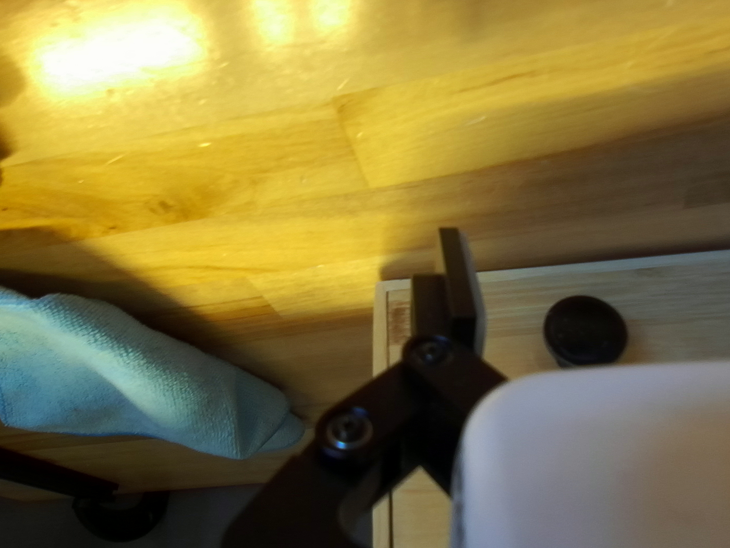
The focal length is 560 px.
Give me the depth of the shiny round-headed screw near (349, 432). Answer: about 9.2 cm
Is it the spot at pixel (331, 340) or the spot at pixel (394, 220) that's farther from the camera? Answer: the spot at pixel (331, 340)
Compared with the spot at pixel (468, 177), is the spot at pixel (554, 18) farther from the camera? Reply YES or NO. Answer: NO
Depth order question: does the spot at pixel (359, 396) come after the spot at pixel (679, 344) going away from the camera? Reply YES or NO. Answer: NO
From the camera, how far is the spot at pixel (491, 38)? Answer: about 15.5 cm
How far apart are the spot at pixel (468, 177) and the spot at pixel (679, 344) in real space, point to point? Answer: about 11.0 cm
